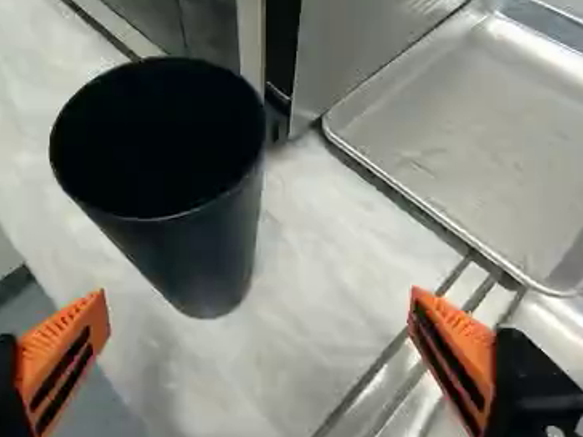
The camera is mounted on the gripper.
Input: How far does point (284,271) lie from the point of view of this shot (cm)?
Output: 30.4 cm.
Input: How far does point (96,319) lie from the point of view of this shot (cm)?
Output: 16.5 cm.
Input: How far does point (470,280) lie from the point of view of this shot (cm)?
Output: 31.0 cm.
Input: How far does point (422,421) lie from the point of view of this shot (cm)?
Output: 26.1 cm.
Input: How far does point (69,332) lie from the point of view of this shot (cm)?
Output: 14.0 cm.
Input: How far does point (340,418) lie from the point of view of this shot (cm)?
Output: 25.7 cm.
